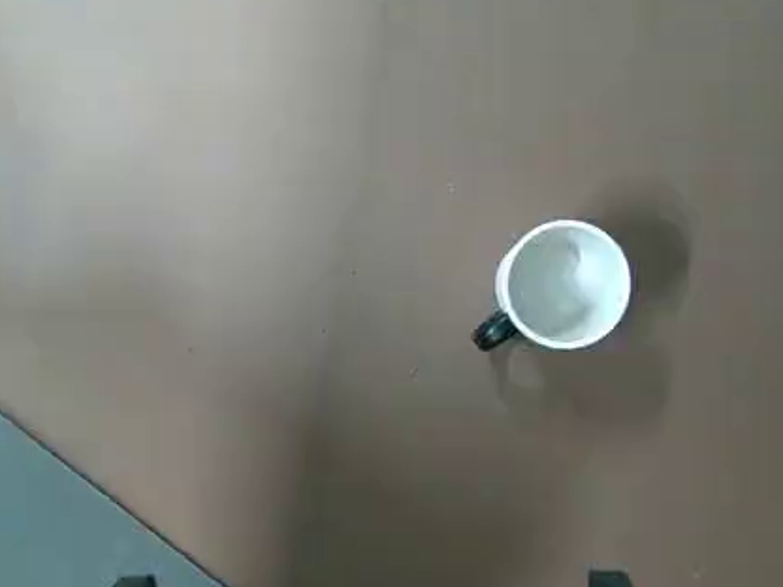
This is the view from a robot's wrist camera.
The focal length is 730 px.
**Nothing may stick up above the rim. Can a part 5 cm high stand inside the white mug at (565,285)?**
Yes.

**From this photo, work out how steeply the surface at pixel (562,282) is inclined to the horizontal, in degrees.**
3

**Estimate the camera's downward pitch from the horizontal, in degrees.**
88

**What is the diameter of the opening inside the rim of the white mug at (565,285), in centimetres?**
9

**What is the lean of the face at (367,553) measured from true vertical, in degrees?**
90

